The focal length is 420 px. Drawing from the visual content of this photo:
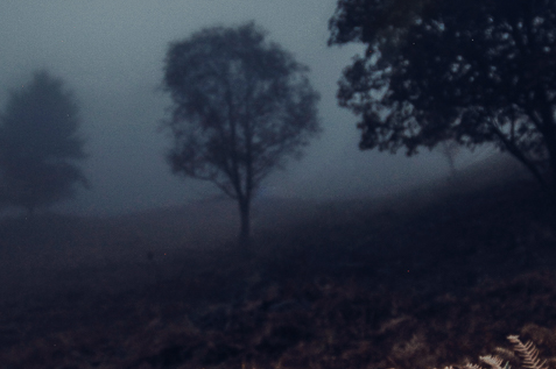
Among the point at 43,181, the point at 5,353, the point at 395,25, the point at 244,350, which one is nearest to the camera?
the point at 244,350

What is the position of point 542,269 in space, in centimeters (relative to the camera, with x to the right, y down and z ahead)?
(342, 108, 531)

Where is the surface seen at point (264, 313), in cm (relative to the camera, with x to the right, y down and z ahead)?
(-14, 150, 499)

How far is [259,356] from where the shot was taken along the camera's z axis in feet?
12.5

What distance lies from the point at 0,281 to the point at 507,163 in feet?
61.3

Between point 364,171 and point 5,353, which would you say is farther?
point 364,171

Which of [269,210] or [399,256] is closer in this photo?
[399,256]

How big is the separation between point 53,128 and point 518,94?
29.5 metres

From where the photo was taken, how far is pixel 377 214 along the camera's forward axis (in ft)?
40.5

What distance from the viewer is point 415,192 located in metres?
17.7

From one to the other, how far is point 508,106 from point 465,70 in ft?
3.46

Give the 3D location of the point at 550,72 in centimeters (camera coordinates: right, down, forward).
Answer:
(470, -193, 700)

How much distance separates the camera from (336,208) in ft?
57.7

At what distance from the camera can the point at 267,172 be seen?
1539 cm

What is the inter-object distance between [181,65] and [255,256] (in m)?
7.81

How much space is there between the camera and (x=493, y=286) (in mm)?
4522

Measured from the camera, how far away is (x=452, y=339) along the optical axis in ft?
9.84

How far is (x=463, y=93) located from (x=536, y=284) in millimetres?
4752

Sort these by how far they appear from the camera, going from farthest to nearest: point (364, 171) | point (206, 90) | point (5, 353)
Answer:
point (364, 171)
point (206, 90)
point (5, 353)

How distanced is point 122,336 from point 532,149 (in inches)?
318

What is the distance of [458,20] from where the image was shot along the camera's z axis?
7.95 meters

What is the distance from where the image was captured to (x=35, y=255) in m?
17.7

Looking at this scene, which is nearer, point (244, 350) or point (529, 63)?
point (244, 350)
